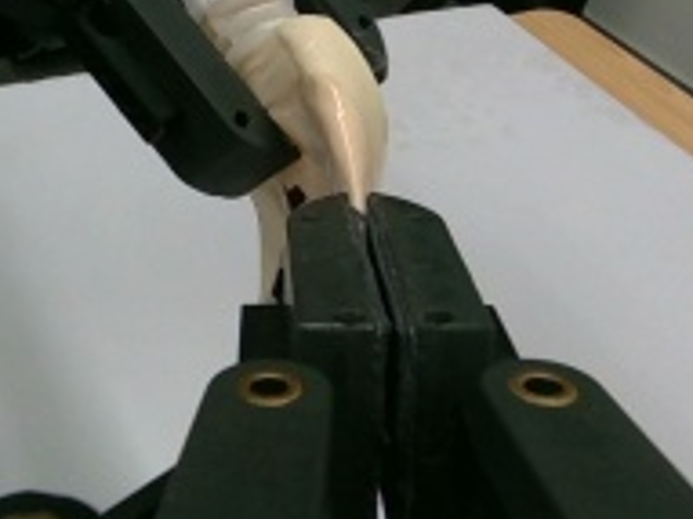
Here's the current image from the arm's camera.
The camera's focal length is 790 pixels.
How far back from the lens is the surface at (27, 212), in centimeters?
37.3 cm, roughly.
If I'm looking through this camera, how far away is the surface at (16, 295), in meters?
The camera is 0.336 m from the surface at (16, 295).
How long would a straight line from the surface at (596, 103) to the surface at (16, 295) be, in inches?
It's about 14.5 in.
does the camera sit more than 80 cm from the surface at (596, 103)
no
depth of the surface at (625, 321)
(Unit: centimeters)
37.7 cm, roughly.
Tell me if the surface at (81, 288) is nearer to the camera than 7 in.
no
